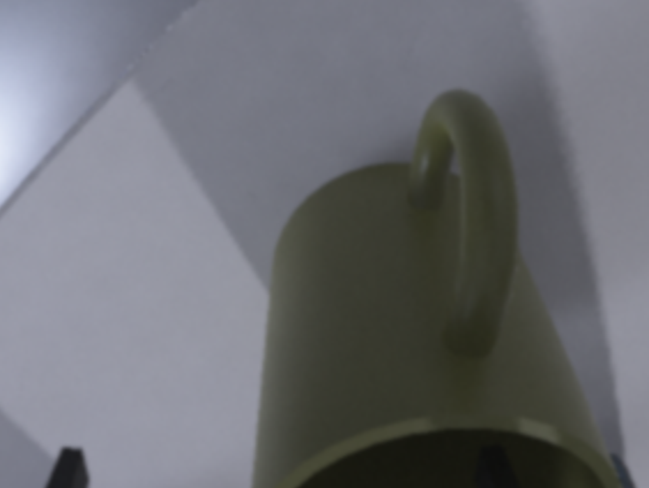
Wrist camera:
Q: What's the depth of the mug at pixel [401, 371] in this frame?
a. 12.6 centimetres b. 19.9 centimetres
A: a. 12.6 centimetres
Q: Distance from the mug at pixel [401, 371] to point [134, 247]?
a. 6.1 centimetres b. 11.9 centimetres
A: b. 11.9 centimetres
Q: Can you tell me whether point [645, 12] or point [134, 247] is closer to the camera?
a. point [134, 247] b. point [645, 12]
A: b. point [645, 12]
